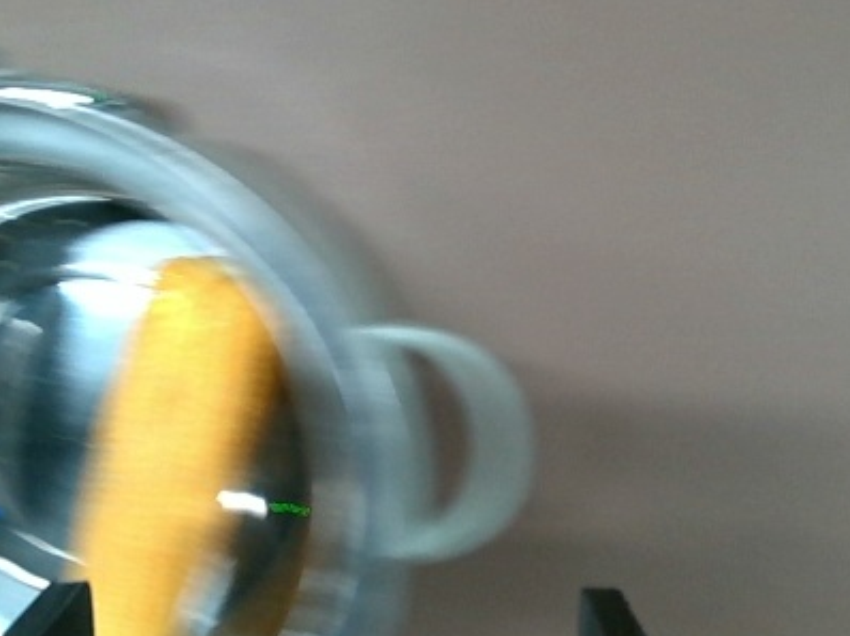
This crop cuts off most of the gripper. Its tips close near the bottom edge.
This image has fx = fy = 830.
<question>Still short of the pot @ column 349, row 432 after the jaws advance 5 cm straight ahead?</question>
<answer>Yes.</answer>
